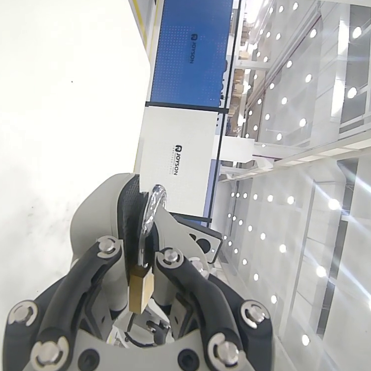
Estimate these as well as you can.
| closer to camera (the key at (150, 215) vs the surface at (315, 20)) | The key at (150, 215). |
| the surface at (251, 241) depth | 6.97 m. |
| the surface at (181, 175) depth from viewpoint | 3.12 m. |
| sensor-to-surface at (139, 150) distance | 3.13 m. |
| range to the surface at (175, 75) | 3.02 m. |
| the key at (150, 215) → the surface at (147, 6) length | 3.33 m. |
